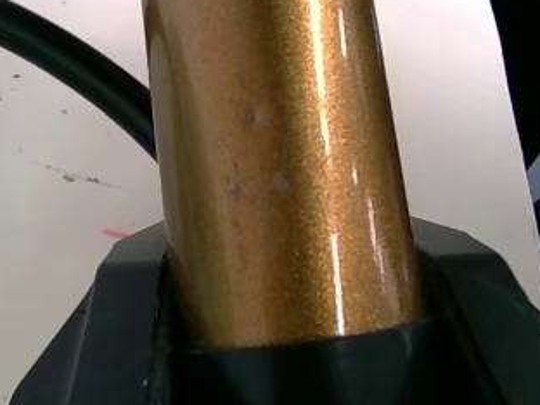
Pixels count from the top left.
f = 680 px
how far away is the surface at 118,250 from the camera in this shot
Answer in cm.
7.7
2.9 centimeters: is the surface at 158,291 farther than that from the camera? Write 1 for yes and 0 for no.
1
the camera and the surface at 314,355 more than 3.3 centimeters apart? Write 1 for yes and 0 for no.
1
